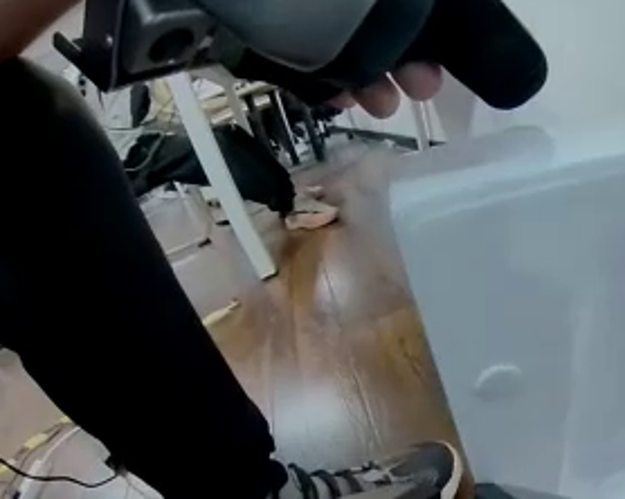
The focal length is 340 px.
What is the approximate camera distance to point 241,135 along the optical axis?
1585 millimetres

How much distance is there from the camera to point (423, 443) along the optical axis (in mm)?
361

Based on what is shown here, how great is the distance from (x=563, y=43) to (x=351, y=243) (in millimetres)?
800

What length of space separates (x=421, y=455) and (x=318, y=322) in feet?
1.49

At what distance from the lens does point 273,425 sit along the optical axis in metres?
0.55

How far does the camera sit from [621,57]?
1.071 feet

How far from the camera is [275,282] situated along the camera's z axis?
106.5 cm

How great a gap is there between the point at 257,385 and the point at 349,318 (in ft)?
0.77

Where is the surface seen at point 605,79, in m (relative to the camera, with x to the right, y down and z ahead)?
(0.398, -0.289, 0.369)

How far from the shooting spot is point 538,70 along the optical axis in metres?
0.08

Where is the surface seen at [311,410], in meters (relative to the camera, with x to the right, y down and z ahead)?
(-0.016, 0.261, 0.543)

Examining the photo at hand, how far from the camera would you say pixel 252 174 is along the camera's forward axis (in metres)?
1.47

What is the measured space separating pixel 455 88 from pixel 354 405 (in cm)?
139.4

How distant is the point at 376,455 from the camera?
411 mm

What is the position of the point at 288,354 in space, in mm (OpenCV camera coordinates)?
(-56, 210, 711)

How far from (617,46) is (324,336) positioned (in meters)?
0.73

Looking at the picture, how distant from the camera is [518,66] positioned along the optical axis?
0.256ft
